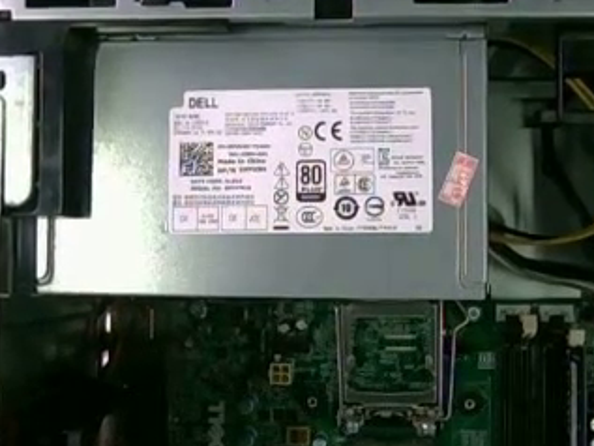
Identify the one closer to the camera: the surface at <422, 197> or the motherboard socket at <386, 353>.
surface at <422, 197>
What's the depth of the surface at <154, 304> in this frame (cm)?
34.9
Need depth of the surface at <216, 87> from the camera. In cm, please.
22.2
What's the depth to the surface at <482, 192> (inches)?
8.4
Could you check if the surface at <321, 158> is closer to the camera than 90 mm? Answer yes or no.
No
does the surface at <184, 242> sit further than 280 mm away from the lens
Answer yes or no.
No
